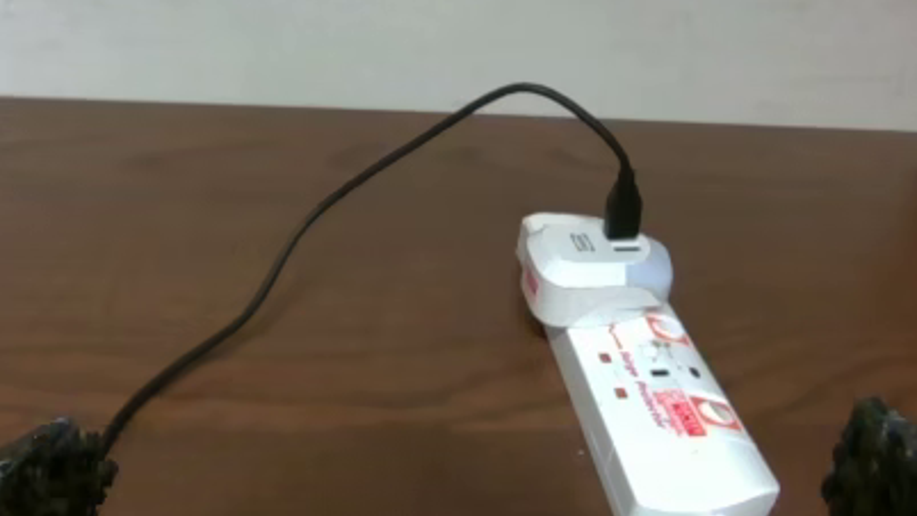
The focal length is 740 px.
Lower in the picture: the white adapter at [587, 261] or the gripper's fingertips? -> the gripper's fingertips
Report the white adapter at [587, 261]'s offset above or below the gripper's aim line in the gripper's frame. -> down 9 centimetres
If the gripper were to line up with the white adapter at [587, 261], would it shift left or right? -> right
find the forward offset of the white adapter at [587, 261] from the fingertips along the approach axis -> approx. 23 centimetres
